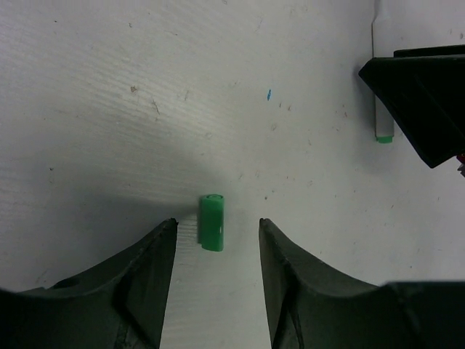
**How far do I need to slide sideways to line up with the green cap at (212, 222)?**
0.2 inches left.

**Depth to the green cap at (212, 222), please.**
Approx. 6.1 inches.

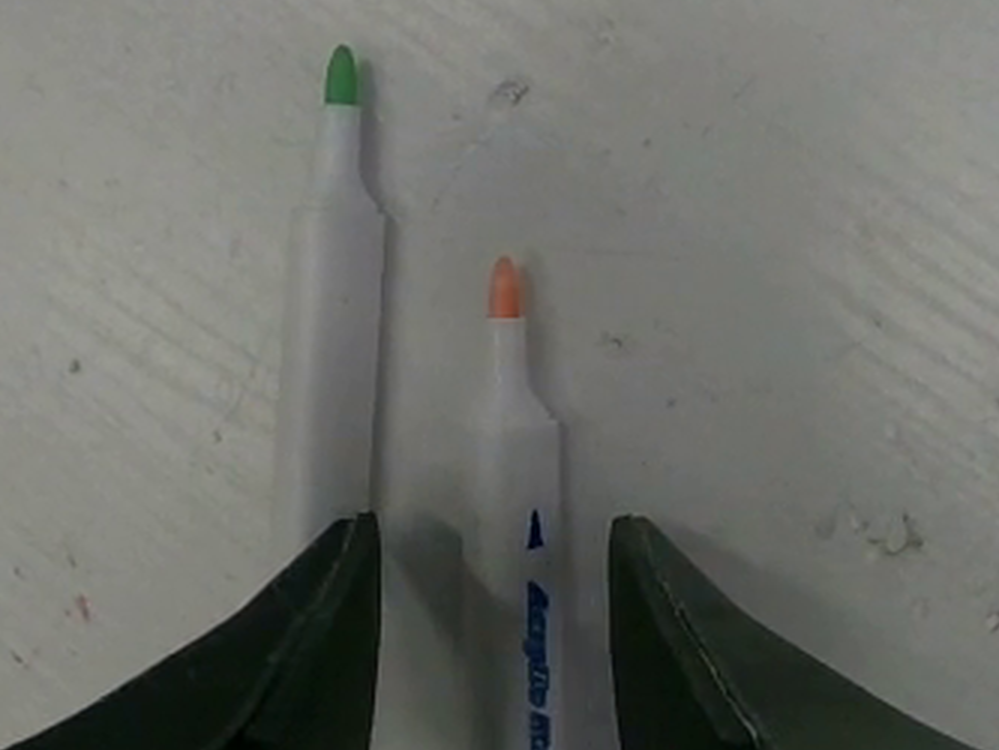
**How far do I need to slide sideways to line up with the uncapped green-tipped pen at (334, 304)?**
0.8 inches left.

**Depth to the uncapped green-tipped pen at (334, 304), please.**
Approx. 5.8 inches.

